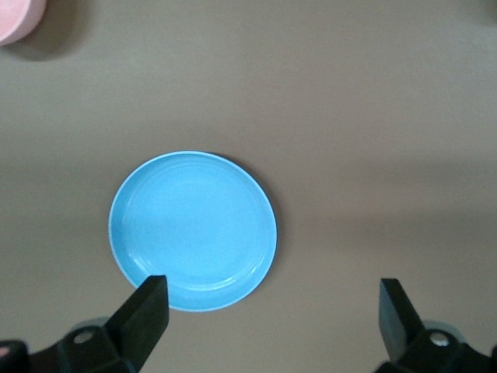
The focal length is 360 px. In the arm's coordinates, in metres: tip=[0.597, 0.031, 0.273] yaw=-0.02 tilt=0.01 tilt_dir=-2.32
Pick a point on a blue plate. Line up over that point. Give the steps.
Blue plate: pixel (193, 221)
Spot straight below the gripper: (291, 176)
Error right in the image ~ -0.121 m
Error up in the image ~ -0.053 m
Image right, in the arm's axes = (cos(yaw), sin(yaw)) = (cos(-0.02), sin(-0.02)) = (1.000, -0.020)
Image up, in the arm's axes = (-sin(yaw), cos(yaw)) = (0.020, 1.000)
Move = error right * image right + error up * image up = -0.121 * (1.000, -0.020) + (-0.053) * (0.020, 1.000) = (-0.122, -0.051) m
Target = tip + move = (0.597, 0.031) + (-0.122, -0.051) = (0.475, -0.020) m
Length of the move = sqrt((-0.122)**2 + (-0.051)**2) = 0.132 m
Lined up before the move (within 0.02 m)? 0.132 >= 0.02, so no
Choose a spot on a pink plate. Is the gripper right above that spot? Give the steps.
Pink plate: pixel (20, 23)
Spot straight below the gripper: (291, 176)
Error right in the image ~ -0.264 m
Error up in the image ~ 0.170 m
Image right, in the arm's axes = (cos(yaw), sin(yaw)) = (cos(-0.02), sin(-0.02)) = (1.000, -0.020)
Image up, in the arm's axes = (-sin(yaw), cos(yaw)) = (0.020, 1.000)
Move = error right * image right + error up * image up = -0.264 * (1.000, -0.020) + 0.170 * (0.020, 1.000) = (-0.261, 0.175) m
Target = tip + move = (0.597, 0.031) + (-0.261, 0.175) = (0.336, 0.206) m
Length of the move = sqrt((-0.261)**2 + 0.175**2) = 0.314 m
Lined up (within 0.02 m)? 0.314 >= 0.02, so no
